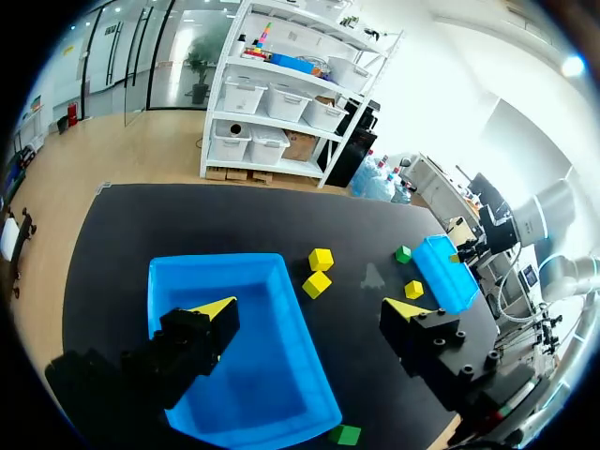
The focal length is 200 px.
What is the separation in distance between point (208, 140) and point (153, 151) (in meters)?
0.759

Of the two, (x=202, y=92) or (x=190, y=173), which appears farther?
(x=202, y=92)

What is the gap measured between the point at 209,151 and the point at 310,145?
0.882 meters

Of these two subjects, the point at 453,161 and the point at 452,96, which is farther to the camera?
the point at 453,161

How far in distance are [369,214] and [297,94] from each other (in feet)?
3.915

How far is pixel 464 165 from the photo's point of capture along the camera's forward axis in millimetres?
2714

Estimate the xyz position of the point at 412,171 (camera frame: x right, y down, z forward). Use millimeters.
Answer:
(1824, -1017, 3018)

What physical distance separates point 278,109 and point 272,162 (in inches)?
17.98

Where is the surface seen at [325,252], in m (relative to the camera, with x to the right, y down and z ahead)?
(0.030, 0.042, 0.347)

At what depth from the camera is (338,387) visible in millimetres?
217

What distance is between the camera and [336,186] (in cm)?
201.5

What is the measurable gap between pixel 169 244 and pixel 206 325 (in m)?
0.269

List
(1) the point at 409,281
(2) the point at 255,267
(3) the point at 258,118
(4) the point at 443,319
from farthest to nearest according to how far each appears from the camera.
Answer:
(3) the point at 258,118 → (1) the point at 409,281 → (2) the point at 255,267 → (4) the point at 443,319

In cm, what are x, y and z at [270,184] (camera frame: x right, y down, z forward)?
(-32.9, -38.3, 163.5)

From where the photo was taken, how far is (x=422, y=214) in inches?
29.61

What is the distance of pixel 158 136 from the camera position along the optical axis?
4.877ft

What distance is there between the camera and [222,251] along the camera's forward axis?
29.8 cm

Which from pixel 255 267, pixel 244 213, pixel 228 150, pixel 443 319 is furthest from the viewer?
pixel 228 150

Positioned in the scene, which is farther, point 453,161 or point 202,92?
point 453,161

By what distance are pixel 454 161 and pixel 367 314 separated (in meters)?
4.106

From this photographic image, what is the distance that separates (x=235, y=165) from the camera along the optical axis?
1.415m

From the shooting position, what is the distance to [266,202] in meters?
0.412

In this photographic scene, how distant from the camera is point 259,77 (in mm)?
1273
